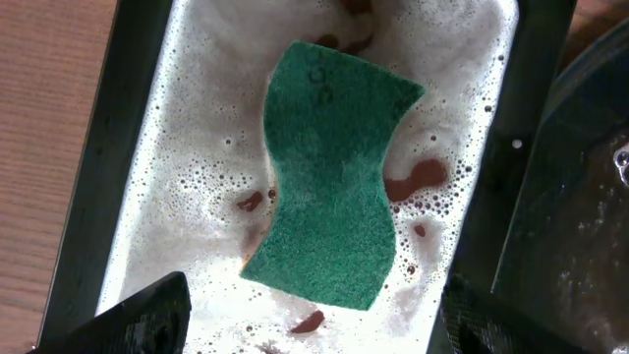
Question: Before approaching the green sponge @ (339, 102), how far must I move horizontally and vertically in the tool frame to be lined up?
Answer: right: 0.4 inches / up: 1.6 inches

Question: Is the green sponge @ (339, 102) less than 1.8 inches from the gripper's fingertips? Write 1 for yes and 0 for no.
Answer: 0

